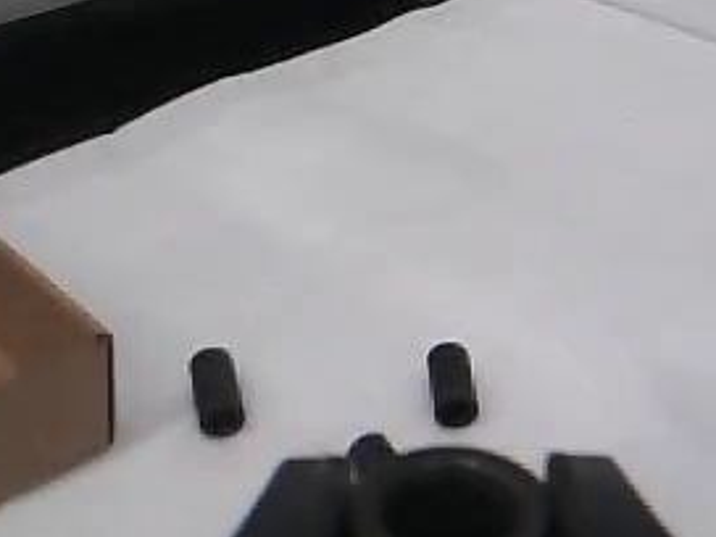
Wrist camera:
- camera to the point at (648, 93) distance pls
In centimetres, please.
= 77.9
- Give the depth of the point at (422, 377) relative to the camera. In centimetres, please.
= 53.1
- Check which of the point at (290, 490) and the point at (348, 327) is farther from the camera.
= point at (348, 327)
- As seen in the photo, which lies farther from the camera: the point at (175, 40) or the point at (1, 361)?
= point at (175, 40)
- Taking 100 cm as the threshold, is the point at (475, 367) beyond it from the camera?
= No.
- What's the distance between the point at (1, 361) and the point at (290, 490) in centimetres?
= 43.1
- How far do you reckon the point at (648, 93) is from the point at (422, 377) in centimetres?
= 32.7
